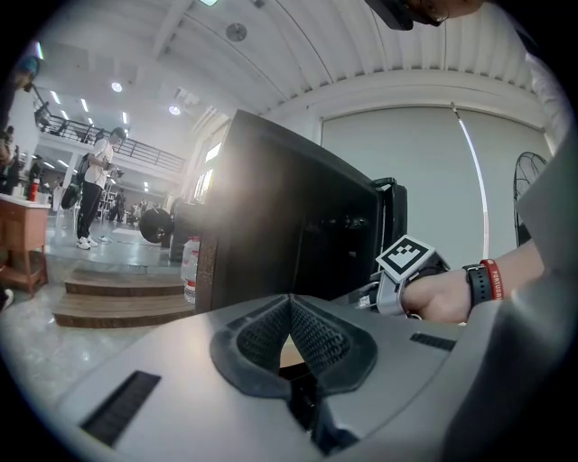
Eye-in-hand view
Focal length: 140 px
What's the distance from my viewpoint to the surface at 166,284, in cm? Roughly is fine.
approx. 113 centimetres
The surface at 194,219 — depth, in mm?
approx. 1932 millimetres
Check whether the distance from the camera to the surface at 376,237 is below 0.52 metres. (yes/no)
yes
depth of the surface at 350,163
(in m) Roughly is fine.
approx. 1.40 metres
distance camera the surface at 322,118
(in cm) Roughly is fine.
approx. 167 centimetres
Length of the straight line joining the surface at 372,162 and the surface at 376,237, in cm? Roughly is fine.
approx. 138 centimetres
